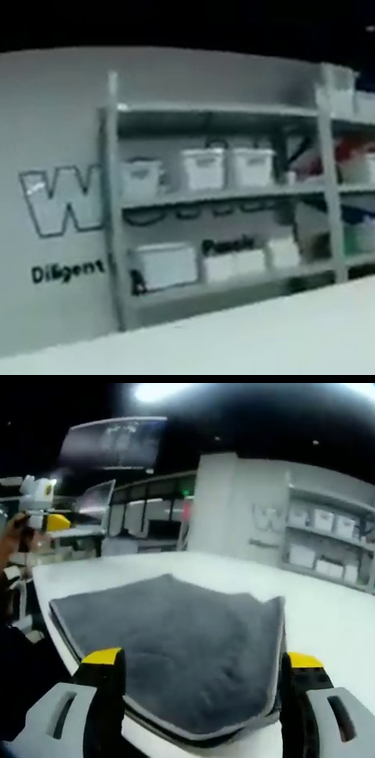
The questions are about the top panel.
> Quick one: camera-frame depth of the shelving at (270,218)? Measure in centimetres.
Maybe 320.8 centimetres.
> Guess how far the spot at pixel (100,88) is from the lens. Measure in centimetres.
297.5 centimetres or so.
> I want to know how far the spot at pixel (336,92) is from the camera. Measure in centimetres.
I'd say 293.5 centimetres.
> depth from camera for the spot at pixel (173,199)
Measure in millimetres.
Roughly 2337 millimetres.
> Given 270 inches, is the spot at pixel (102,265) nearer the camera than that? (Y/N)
Y
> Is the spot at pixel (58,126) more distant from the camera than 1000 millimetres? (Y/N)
Y
